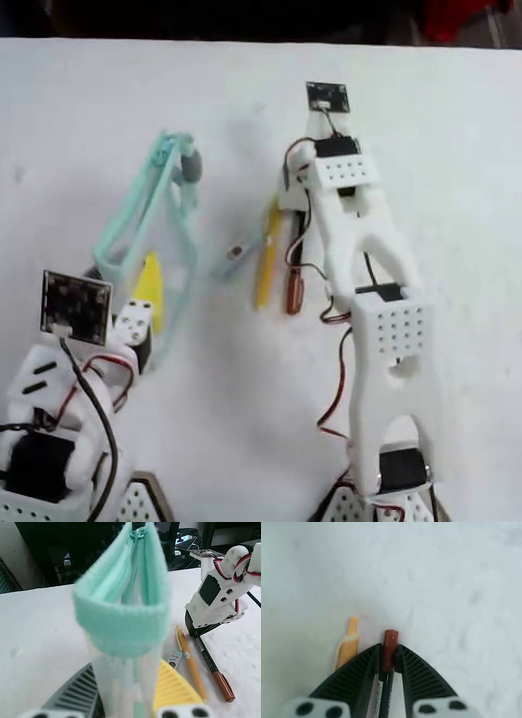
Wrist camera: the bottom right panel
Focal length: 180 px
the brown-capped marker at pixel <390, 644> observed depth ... 13.1 cm
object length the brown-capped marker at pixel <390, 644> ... 3.1 cm
